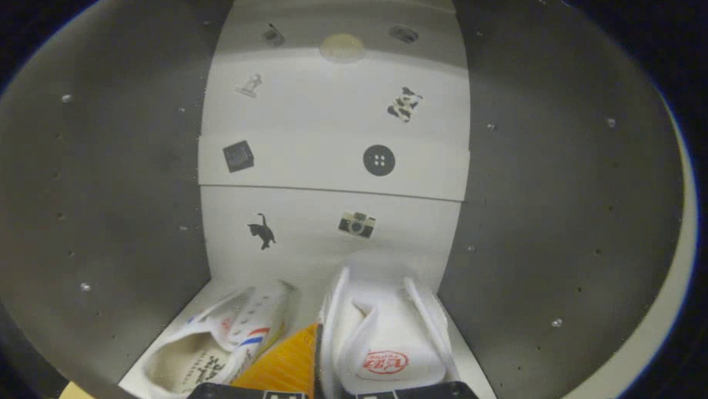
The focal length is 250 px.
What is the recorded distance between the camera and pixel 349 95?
27.4 centimetres

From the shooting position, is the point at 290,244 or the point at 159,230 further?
the point at 290,244

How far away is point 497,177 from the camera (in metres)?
0.23

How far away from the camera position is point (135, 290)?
0.485ft

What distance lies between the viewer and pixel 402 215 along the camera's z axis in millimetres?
302

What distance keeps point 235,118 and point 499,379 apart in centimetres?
43.6

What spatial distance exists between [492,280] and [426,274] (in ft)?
0.40

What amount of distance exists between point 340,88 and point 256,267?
28.5 cm

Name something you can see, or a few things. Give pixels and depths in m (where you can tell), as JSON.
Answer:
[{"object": "shoe cabinet", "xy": [97, 216]}, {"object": "round knob-like disc", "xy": [342, 47], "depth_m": 0.262}, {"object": "white back panel", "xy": [332, 147], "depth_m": 0.282}]

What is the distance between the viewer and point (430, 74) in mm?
276

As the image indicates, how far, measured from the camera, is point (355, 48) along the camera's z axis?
0.864 feet

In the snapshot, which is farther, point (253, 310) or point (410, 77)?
point (410, 77)

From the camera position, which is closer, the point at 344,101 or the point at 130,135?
the point at 130,135

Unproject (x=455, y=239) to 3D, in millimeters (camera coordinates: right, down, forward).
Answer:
(138, 58, 310)

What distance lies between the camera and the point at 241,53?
25.0 cm

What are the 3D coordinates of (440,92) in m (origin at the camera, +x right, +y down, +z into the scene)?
(0.115, -0.162, 0.280)

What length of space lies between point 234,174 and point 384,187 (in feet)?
0.60

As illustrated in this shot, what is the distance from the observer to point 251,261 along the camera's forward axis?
0.30 metres
